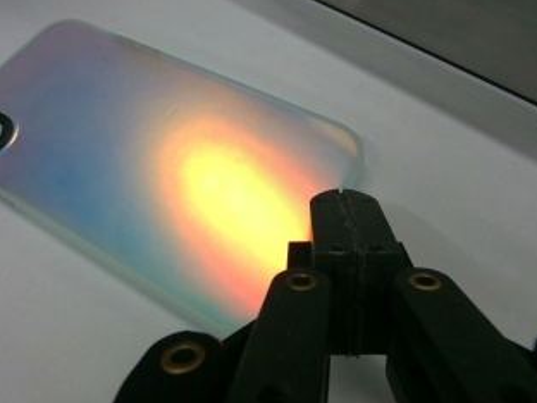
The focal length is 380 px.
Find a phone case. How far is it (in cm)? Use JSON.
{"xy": [164, 166], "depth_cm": 13.3}
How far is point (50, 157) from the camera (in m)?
0.139
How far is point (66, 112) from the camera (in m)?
0.149
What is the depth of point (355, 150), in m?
0.130
